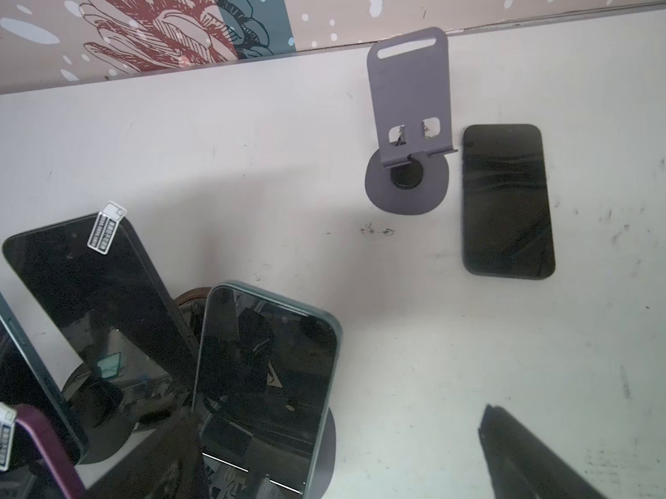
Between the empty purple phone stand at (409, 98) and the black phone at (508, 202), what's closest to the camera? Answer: Looks like the empty purple phone stand.
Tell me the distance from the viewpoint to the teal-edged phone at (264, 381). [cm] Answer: Its depth is about 14.4 centimeters.
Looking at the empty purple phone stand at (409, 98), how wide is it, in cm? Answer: Close to 6.0 centimeters.
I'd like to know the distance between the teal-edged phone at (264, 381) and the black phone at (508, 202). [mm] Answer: Around 249 millimeters.
